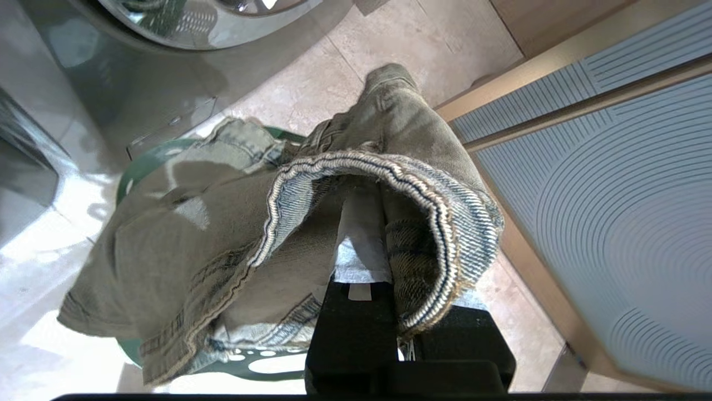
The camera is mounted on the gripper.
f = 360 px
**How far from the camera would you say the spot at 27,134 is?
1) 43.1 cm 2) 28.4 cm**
1) 43.1 cm

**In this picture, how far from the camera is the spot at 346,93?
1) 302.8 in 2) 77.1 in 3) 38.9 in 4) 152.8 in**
3) 38.9 in

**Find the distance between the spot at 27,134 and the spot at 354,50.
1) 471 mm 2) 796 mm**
2) 796 mm

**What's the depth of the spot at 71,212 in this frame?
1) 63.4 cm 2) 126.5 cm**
1) 63.4 cm

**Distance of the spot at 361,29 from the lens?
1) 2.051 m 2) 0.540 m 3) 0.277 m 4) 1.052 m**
4) 1.052 m

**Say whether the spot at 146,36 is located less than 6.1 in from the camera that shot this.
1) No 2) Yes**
1) No

